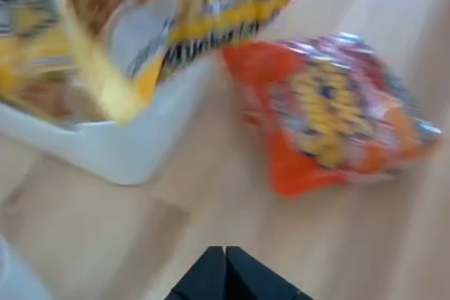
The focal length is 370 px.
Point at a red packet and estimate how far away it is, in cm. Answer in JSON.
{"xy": [333, 101], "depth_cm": 23.2}
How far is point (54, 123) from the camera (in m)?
0.255
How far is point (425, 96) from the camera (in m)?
0.291
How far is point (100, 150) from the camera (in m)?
0.225
